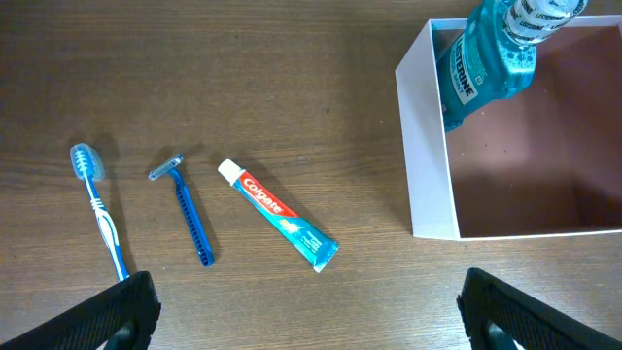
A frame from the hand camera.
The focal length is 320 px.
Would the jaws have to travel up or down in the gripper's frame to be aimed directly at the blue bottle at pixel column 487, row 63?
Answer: up
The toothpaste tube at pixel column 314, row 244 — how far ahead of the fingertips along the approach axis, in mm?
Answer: 182 millimeters
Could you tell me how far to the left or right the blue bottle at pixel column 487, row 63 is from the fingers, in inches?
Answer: right 5 inches
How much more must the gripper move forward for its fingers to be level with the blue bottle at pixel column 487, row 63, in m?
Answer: 0.18 meters
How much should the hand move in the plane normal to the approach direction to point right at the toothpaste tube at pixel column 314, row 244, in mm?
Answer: right 3 millimeters, down 128 millimeters
